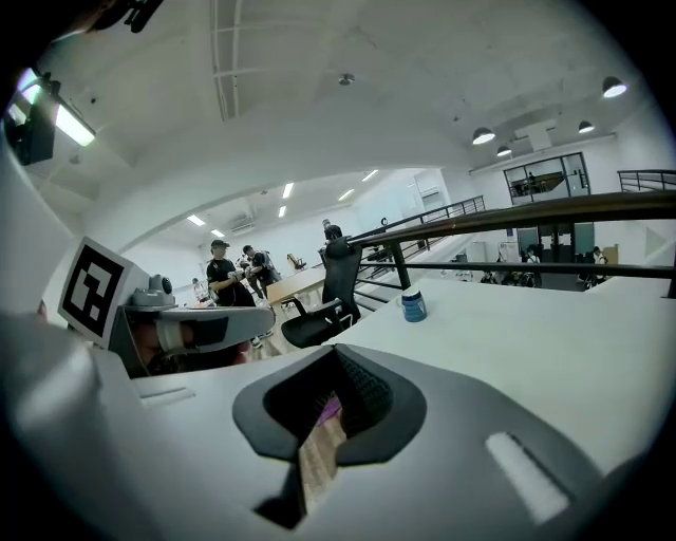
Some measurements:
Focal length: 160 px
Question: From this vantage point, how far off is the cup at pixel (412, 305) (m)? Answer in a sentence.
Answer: The cup at pixel (412, 305) appears at a camera distance of 0.46 m.

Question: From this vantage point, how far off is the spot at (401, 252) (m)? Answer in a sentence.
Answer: The spot at (401, 252) appears at a camera distance of 1.03 m.

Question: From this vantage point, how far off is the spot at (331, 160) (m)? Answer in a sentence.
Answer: The spot at (331, 160) appears at a camera distance of 2.35 m.

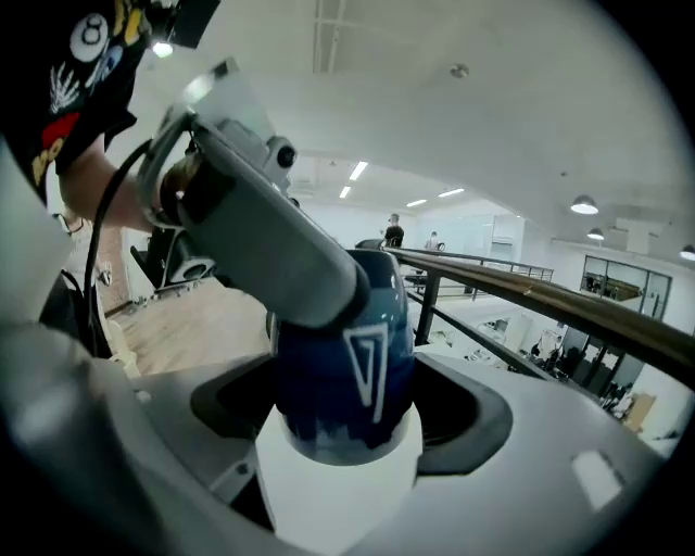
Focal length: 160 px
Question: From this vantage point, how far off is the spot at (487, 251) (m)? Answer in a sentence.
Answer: The spot at (487, 251) appears at a camera distance of 4.06 m.

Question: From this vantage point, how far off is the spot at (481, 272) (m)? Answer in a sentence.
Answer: The spot at (481, 272) appears at a camera distance of 0.45 m.

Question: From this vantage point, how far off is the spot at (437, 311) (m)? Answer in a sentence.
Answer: The spot at (437, 311) appears at a camera distance of 0.69 m.

